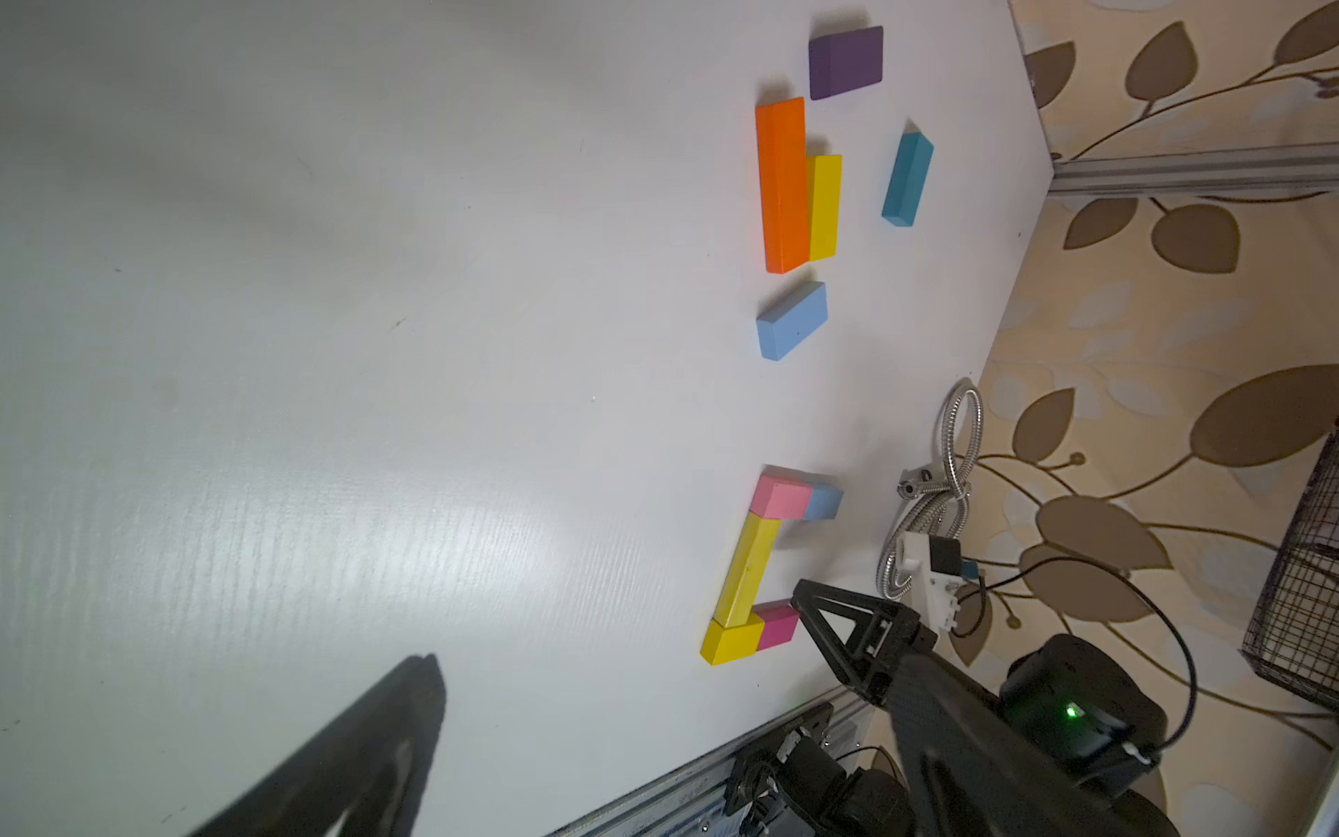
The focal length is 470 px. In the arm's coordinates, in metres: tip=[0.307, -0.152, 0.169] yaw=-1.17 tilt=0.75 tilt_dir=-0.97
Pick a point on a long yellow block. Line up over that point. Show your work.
Long yellow block: pixel (760, 530)
Spot straight below the gripper: (429, 450)
Gap right in the image ≈ 0.219 m
Gap up in the image ≈ -0.121 m
Image right, in the arm's axes = (cos(yaw), sin(yaw)) = (cos(-1.17), sin(-1.17)) = (0.390, -0.921)
Image up, in the arm's axes = (-sin(yaw), cos(yaw)) = (0.921, 0.390)
Move = gap right × image right + gap up × image up = 0.219 × (0.390, -0.921) + (-0.121) × (0.921, 0.390) = (-0.026, -0.249) m
Target = tip + move = (0.307, -0.152) + (-0.026, -0.249) = (0.281, -0.401) m
Length of the move = √((-0.026)² + (-0.249)²) = 0.250 m
Lined up before moving (within 0.02 m)? 0.250 ≥ 0.02, so no
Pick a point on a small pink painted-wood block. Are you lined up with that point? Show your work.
Small pink painted-wood block: pixel (783, 495)
Spot straight below the gripper: (429, 450)
Gap right in the image ≈ 0.242 m
Gap up in the image ≈ -0.098 m
Image right, in the arm's axes = (cos(yaw), sin(yaw)) = (cos(-1.17), sin(-1.17)) = (0.390, -0.921)
Image up, in the arm's axes = (-sin(yaw), cos(yaw)) = (0.921, 0.390)
Move = gap right × image right + gap up × image up = 0.242 × (0.390, -0.921) + (-0.098) × (0.921, 0.390) = (0.004, -0.261) m
Target = tip + move = (0.307, -0.152) + (0.004, -0.261) = (0.311, -0.413) m
Length of the move = √(0.004² + (-0.261)²) = 0.261 m
Lined up (within 0.02 m)? 0.261 ≥ 0.02, so no
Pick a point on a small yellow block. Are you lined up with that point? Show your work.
Small yellow block: pixel (732, 643)
Spot straight below the gripper: (429, 450)
Gap right in the image ≈ 0.195 m
Gap up in the image ≈ -0.212 m
Image right, in the arm's axes = (cos(yaw), sin(yaw)) = (cos(-1.17), sin(-1.17)) = (0.390, -0.921)
Image up, in the arm's axes = (-sin(yaw), cos(yaw)) = (0.921, 0.390)
Move = gap right × image right + gap up × image up = 0.195 × (0.390, -0.921) + (-0.212) × (0.921, 0.390) = (-0.119, -0.262) m
Target = tip + move = (0.307, -0.152) + (-0.119, -0.262) = (0.188, -0.414) m
Length of the move = √((-0.119)² + (-0.262)²) = 0.288 m
Lined up (within 0.02 m)? 0.288 ≥ 0.02, so no
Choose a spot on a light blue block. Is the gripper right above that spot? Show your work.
Light blue block: pixel (797, 315)
Spot straight below the gripper: (429, 450)
Gap right in the image ≈ 0.235 m
Gap up in the image ≈ 0.035 m
Image right, in the arm's axes = (cos(yaw), sin(yaw)) = (cos(-1.17), sin(-1.17)) = (0.390, -0.921)
Image up, in the arm's axes = (-sin(yaw), cos(yaw)) = (0.921, 0.390)
Move = gap right × image right + gap up × image up = 0.235 × (0.390, -0.921) + 0.035 × (0.921, 0.390) = (0.124, -0.203) m
Target = tip + move = (0.307, -0.152) + (0.124, -0.203) = (0.431, -0.355) m
Length of the move = √(0.124² + (-0.203)²) = 0.238 m
Lined up (within 0.02 m)? 0.238 ≥ 0.02, so no
